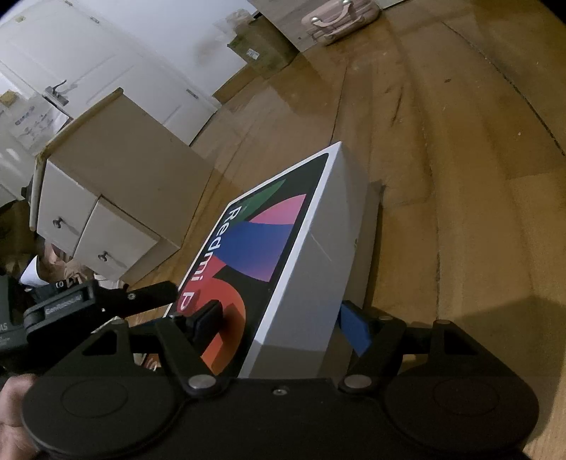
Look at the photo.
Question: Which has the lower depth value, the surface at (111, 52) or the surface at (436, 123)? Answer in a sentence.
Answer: Out of the surface at (111, 52) and the surface at (436, 123), closest to the camera is the surface at (436, 123).

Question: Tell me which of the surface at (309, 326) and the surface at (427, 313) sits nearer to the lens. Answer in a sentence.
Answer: Out of the surface at (309, 326) and the surface at (427, 313), closest to the camera is the surface at (309, 326).

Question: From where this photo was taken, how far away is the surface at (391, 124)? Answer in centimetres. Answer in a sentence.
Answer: The depth of the surface at (391, 124) is 27.7 centimetres.

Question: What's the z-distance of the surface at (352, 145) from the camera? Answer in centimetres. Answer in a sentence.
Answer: The surface at (352, 145) has a depth from the camera of 30.9 centimetres.

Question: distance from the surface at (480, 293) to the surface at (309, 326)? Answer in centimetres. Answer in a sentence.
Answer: The surface at (480, 293) and the surface at (309, 326) are 11.1 centimetres apart.

